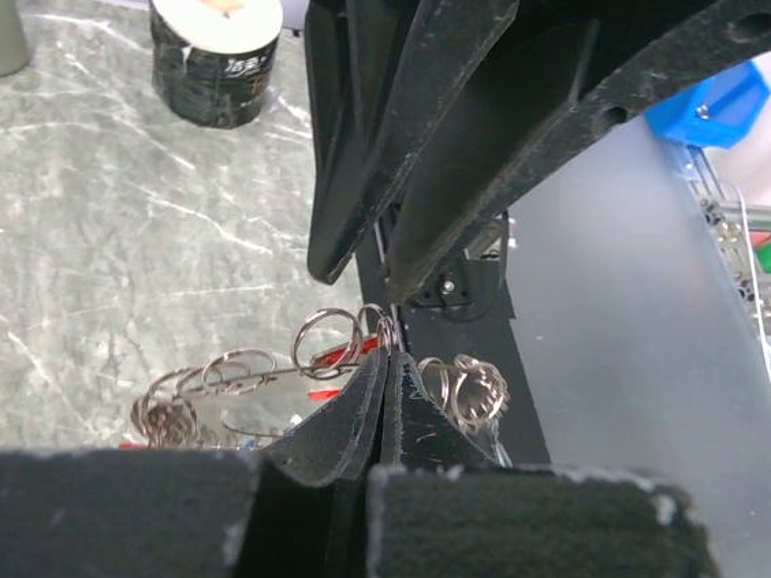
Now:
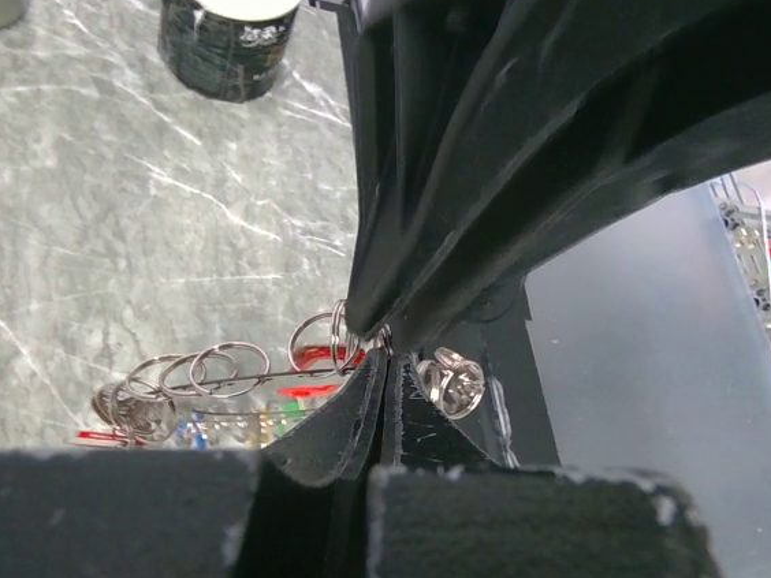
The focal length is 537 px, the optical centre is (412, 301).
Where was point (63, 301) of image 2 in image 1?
[71, 317]
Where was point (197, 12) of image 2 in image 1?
[185, 49]
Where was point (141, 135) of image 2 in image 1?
[139, 164]
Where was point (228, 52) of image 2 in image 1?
[216, 83]
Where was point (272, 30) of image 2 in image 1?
[255, 61]
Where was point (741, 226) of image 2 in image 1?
[722, 220]
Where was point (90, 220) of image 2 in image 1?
[95, 243]
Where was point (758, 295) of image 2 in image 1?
[742, 287]
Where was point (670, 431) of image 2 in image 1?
[658, 419]
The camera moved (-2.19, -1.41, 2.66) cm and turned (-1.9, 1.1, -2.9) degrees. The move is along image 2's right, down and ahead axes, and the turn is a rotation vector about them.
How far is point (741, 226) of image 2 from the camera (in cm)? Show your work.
Same point in image 1: (722, 220)
Lens distortion: small
With the camera's turn undone = (722, 220) rotated by (1.9, -1.1, 2.9) degrees = (714, 218)
Shift in x = 714 - 741 = -27 px
Pixels from centre = 714 - 412 = 302 px
Depth = (focal length * move right - pixels from centre * move ahead) / shift = (537 * (-2.19) - 302 * 2.66) / (-27) = (-1176.03 - 803.32) / (-27) = -1979.35 / (-27) = 73.3 cm
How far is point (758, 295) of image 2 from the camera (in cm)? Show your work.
Same point in image 1: (742, 287)
Lens distortion: small
With the camera's turn undone = (742, 287) rotated by (1.9, -1.1, 2.9) degrees = (729, 286)
Shift in x = 729 - 758 = -29 px
Pixels from centre = 729 - 412 = 317 px
Depth = (focal length * move right - pixels from centre * move ahead) / shift = (537 * (-2.19) - 317 * 2.66) / (-29) = (-1176.03 - 843.22) / (-29) = -2019.25 / (-29) = 69.6 cm
